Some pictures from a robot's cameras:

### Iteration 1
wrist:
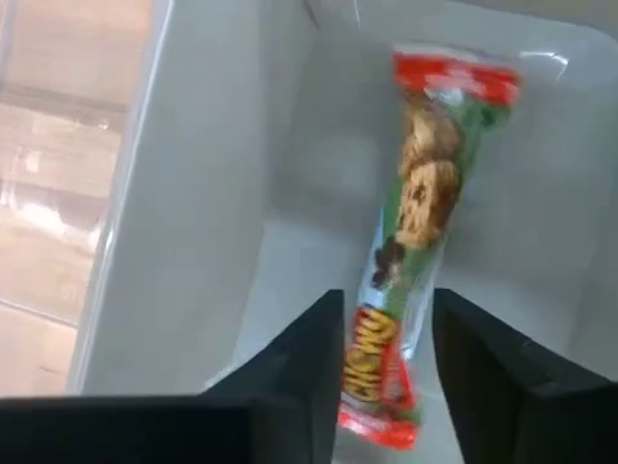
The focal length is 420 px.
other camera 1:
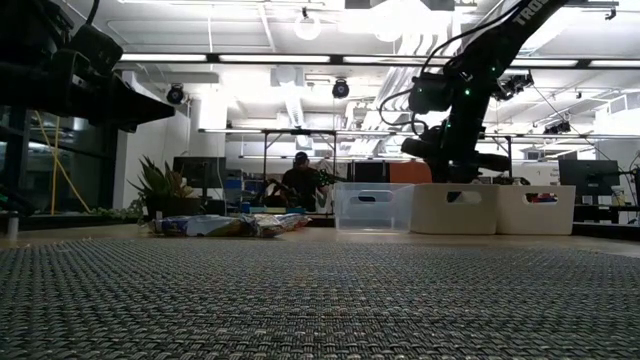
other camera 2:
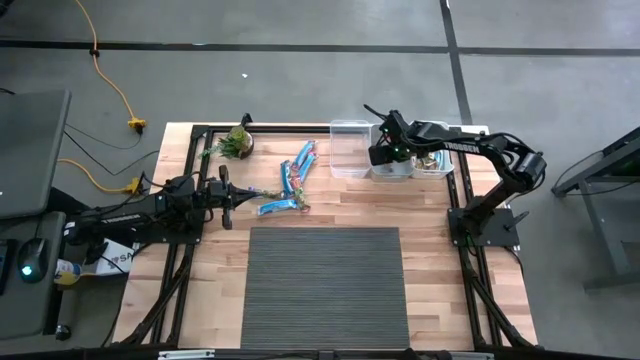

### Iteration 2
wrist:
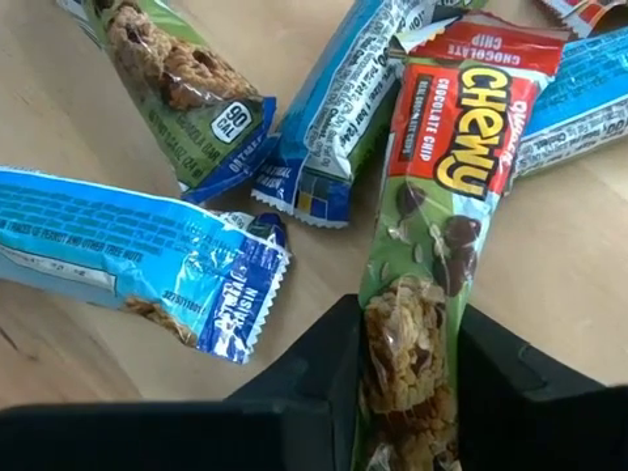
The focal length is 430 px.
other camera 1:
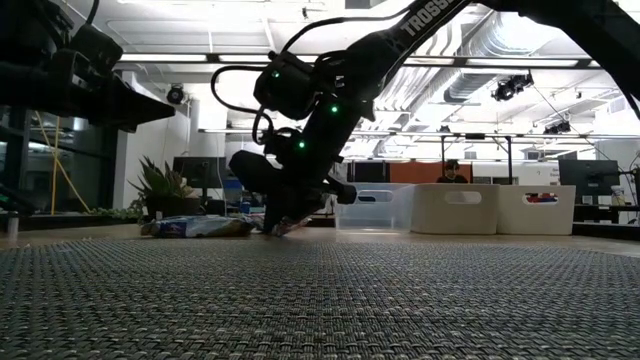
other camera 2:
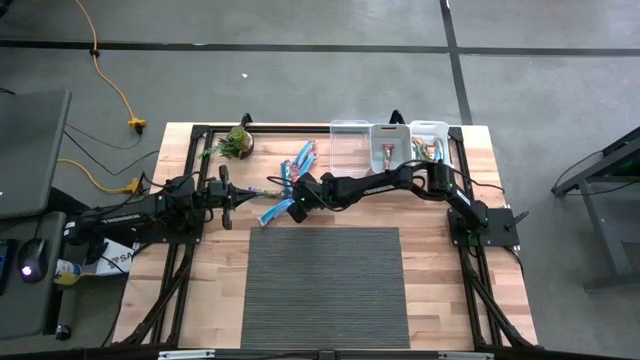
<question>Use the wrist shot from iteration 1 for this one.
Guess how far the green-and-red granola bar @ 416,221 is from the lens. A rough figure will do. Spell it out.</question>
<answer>Twelve centimetres.</answer>
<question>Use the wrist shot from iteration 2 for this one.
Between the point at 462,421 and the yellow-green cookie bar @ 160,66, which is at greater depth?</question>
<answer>The yellow-green cookie bar @ 160,66.</answer>
